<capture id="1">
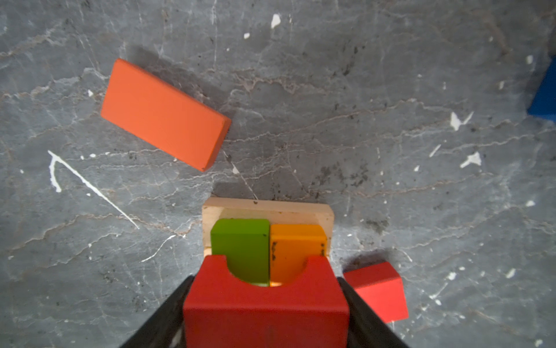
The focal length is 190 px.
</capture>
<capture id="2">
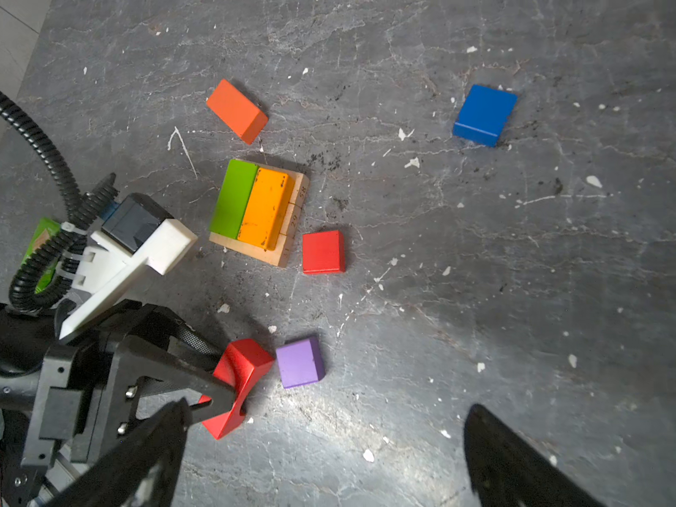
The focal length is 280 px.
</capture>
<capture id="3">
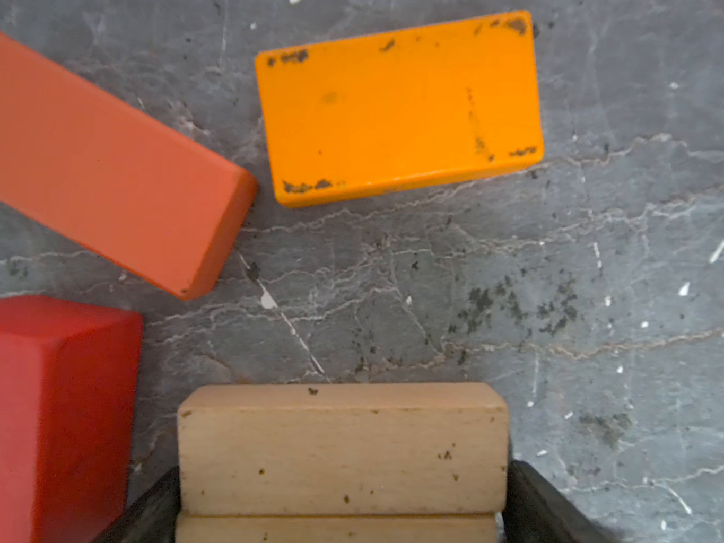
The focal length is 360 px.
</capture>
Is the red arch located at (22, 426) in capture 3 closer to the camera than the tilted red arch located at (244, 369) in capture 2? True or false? True.
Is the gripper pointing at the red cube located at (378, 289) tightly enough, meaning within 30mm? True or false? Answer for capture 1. False.
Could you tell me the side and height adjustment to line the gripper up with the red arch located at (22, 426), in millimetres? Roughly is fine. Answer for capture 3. 58 left and 38 up
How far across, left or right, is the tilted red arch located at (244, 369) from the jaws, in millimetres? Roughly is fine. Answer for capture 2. 57 left
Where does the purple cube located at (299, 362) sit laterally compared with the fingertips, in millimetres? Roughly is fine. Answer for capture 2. 17 left
